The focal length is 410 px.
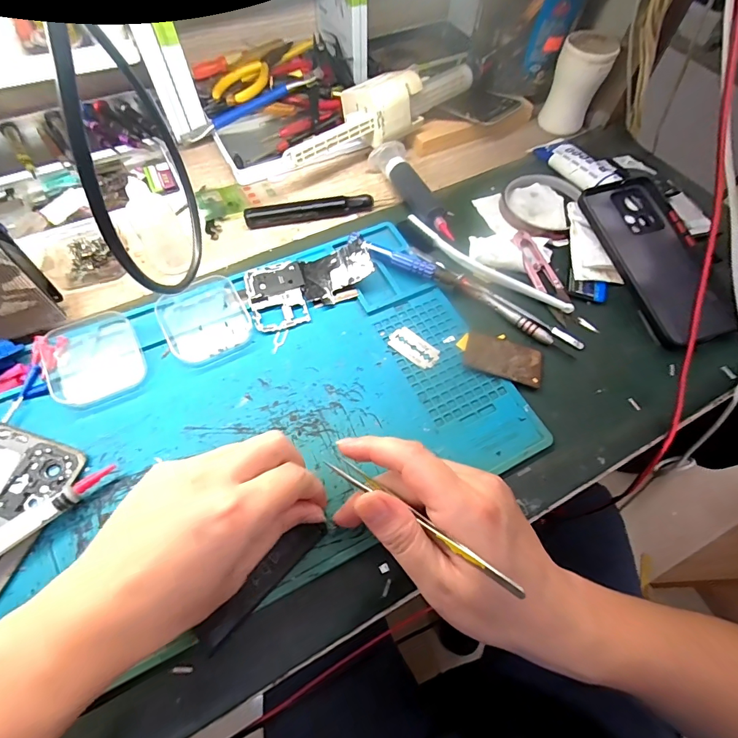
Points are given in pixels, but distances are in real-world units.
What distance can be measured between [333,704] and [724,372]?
45.4cm

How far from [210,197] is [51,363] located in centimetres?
21.3

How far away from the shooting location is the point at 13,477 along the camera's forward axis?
0.267 meters

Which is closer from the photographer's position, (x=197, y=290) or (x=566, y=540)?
(x=197, y=290)

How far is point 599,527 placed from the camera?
52.1 centimetres

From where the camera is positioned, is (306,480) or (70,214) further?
(70,214)

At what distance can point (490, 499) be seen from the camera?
206mm

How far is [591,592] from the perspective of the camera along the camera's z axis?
23.1 cm

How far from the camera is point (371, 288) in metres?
0.355

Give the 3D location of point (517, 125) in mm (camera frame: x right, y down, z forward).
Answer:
(175, -287, 482)

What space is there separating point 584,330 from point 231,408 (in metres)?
0.291

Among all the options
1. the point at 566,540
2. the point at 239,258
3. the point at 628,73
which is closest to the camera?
the point at 239,258

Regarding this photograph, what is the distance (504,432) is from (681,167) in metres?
0.396

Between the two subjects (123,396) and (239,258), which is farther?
(239,258)

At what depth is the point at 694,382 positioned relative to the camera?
0.345 m

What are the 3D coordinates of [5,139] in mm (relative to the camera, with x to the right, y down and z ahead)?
(-394, -248, 443)

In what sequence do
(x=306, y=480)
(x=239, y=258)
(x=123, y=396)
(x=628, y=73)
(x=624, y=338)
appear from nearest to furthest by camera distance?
(x=306, y=480) < (x=123, y=396) < (x=624, y=338) < (x=239, y=258) < (x=628, y=73)

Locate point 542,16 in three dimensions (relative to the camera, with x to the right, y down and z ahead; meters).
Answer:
(0.177, -0.360, 0.418)

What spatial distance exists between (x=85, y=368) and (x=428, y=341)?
10.50 inches

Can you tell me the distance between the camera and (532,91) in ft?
1.589

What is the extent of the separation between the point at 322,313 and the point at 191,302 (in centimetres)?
10.9

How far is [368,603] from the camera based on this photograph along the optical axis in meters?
0.245

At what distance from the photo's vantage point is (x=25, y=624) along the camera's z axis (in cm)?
17.2
